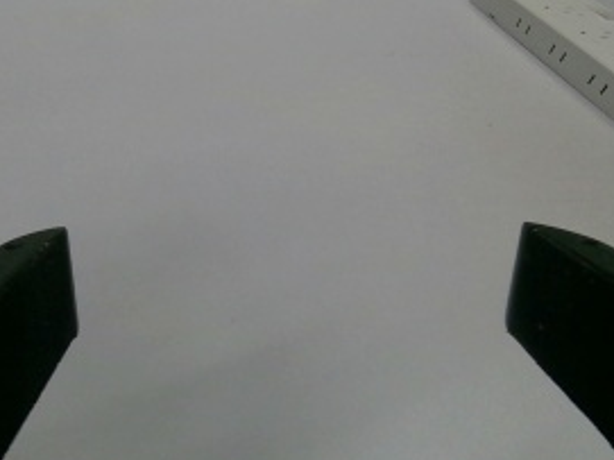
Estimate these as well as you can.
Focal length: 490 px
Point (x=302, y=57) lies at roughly 0.330 m from the camera.
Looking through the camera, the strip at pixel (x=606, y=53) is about 0.372 m away.
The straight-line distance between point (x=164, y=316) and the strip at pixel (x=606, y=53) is 0.362 m.
